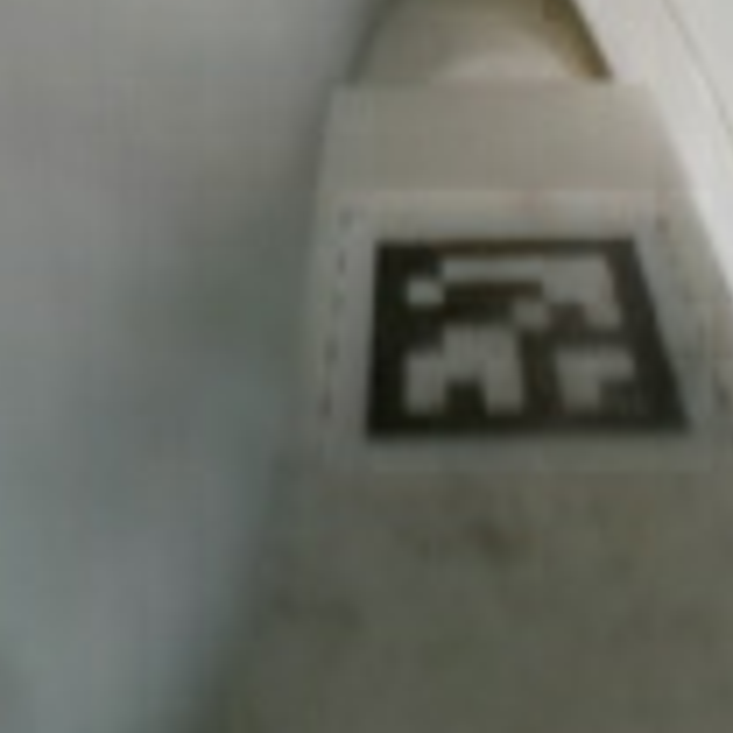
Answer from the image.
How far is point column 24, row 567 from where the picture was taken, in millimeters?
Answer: 149 mm.
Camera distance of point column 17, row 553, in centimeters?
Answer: 15 cm.
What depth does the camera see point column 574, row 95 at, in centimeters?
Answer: 11 cm.
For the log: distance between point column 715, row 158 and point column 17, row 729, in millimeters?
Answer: 101 mm.
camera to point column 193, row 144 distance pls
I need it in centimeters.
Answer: 14 cm.
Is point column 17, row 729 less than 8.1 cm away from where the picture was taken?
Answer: No.
